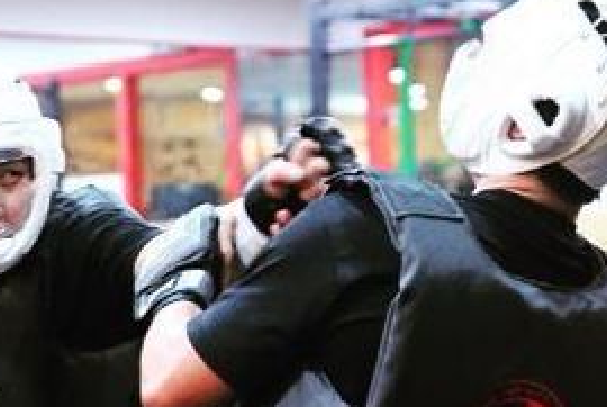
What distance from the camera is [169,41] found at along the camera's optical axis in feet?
34.4

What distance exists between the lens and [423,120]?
9475 mm

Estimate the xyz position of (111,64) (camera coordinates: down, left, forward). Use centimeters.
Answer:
(-87, 120, 1105)

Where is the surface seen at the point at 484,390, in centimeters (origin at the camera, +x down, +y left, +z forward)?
(20, -19, 189)

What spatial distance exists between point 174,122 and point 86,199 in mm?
8587

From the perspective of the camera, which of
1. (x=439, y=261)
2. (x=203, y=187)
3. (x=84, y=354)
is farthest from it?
(x=203, y=187)

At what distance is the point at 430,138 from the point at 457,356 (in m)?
7.69

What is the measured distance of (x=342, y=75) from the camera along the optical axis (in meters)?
11.9

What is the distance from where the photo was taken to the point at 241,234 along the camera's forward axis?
2.19 meters

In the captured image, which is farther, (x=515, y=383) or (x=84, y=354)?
(x=84, y=354)

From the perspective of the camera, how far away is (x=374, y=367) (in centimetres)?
191

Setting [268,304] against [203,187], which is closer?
[268,304]

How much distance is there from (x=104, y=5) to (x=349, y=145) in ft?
26.7

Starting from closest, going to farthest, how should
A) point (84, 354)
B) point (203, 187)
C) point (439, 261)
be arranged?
point (439, 261), point (84, 354), point (203, 187)

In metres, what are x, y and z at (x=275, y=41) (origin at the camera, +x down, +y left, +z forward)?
(-1.00, 0.17, 10.96)

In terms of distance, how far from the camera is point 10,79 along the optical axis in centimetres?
262

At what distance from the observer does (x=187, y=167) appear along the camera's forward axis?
11.2m

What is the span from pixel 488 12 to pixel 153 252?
6.41 meters

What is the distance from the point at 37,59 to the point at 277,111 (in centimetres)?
159

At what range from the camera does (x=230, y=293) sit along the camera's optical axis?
1.93 metres

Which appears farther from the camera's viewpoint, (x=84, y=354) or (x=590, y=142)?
(x=84, y=354)

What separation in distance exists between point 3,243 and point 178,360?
64cm

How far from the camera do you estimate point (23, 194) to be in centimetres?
255
